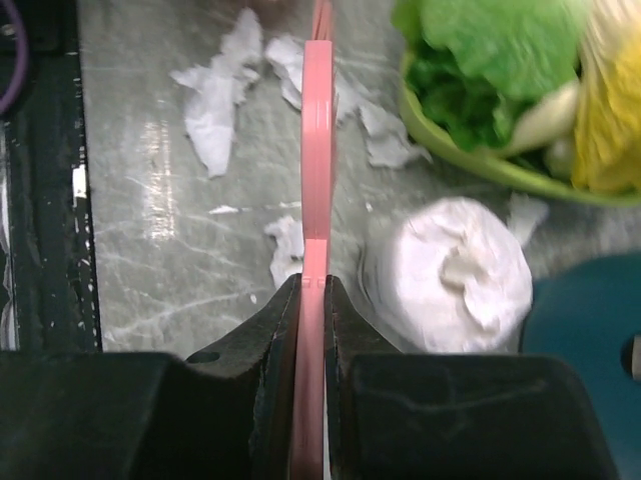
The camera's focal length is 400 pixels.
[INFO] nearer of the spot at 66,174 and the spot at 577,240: spot at 66,174
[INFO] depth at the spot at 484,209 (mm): 292
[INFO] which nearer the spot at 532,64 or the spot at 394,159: spot at 532,64
